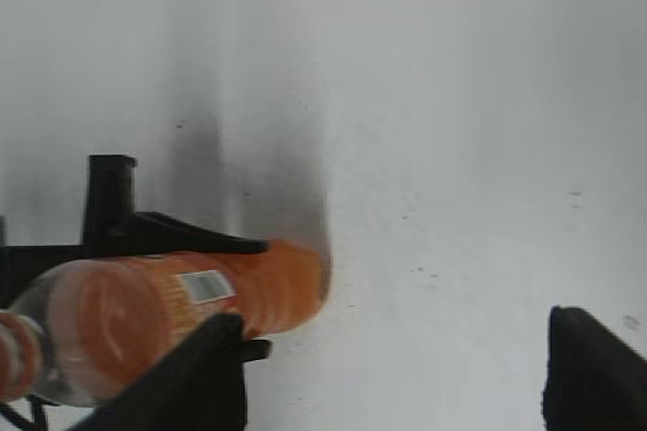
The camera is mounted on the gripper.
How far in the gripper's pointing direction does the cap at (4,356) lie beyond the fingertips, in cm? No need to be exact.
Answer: Around 7 centimetres forward.
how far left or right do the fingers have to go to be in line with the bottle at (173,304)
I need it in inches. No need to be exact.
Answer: Just about 4 inches left.
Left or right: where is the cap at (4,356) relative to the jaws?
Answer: Should be left.
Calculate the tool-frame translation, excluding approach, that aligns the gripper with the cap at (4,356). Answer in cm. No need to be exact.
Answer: The gripper should go 13 centimetres left and 5 centimetres down.
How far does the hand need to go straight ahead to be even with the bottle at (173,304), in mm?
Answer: 126 millimetres forward.
